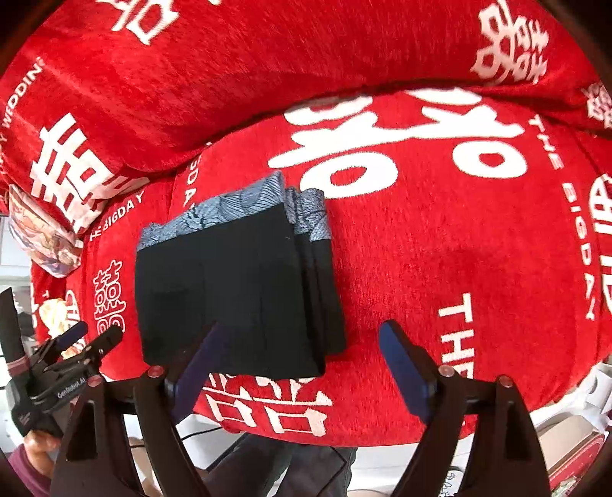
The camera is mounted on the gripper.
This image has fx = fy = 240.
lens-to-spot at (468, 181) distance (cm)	22
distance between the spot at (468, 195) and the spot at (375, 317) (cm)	18
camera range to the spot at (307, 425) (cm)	26
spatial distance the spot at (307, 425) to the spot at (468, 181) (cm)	37
